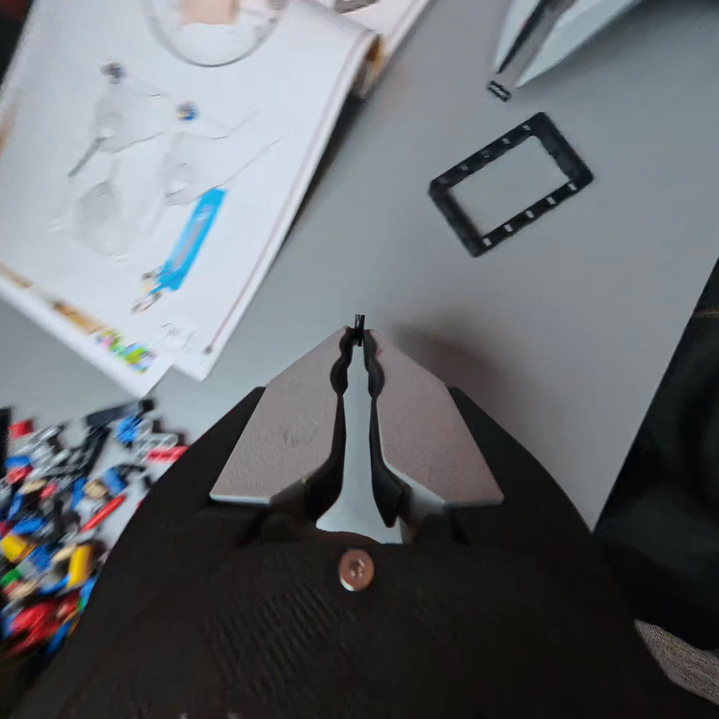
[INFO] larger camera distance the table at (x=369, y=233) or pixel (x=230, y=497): the table at (x=369, y=233)
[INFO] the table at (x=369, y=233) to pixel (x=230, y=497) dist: 17.6 centimeters
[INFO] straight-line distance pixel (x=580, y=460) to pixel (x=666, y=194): 17.8 centimeters
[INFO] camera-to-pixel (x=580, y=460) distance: 18.0 centimeters
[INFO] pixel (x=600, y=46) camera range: 20.3 centimeters
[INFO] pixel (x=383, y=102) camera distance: 20.3 centimeters
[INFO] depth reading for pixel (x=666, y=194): 19.3 centimeters
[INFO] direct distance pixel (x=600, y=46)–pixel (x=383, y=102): 15.0 centimeters
